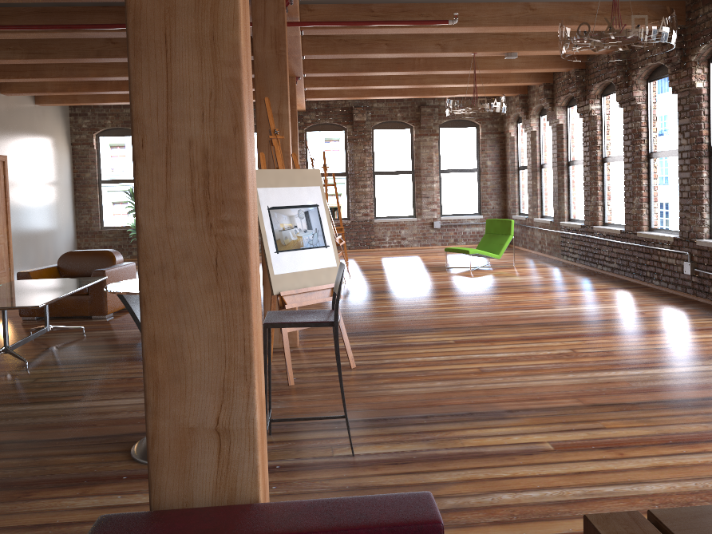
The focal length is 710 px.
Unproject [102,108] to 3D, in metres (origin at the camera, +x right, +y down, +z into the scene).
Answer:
(-5.35, -3.34, 14.89)

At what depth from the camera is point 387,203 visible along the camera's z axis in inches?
618

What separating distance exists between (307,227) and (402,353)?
54.3 inches

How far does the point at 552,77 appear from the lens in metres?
12.1

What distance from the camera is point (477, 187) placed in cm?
1577

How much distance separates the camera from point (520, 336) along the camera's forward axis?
6.46 m

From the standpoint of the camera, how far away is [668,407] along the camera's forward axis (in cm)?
433

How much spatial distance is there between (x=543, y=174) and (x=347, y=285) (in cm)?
538

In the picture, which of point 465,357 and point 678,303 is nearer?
point 465,357

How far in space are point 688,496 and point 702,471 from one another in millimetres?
313

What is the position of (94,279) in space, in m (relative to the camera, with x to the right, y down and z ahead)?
(-2.63, 0.12, 7.23)

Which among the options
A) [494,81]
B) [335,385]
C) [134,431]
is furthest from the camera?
[494,81]

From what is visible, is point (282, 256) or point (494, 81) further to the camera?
point (494, 81)

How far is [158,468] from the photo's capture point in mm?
1911

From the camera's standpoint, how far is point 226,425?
75.1 inches

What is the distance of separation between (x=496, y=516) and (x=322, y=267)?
2.82 metres

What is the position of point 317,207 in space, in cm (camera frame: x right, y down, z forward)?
(-31, -48, 561)

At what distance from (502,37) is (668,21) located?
4.69 m

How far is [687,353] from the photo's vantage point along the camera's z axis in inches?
221

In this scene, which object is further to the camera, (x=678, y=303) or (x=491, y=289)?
(x=491, y=289)

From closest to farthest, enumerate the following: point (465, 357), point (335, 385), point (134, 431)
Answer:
point (134, 431)
point (335, 385)
point (465, 357)

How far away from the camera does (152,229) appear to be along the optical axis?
1841 millimetres

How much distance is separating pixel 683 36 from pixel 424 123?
25.7ft
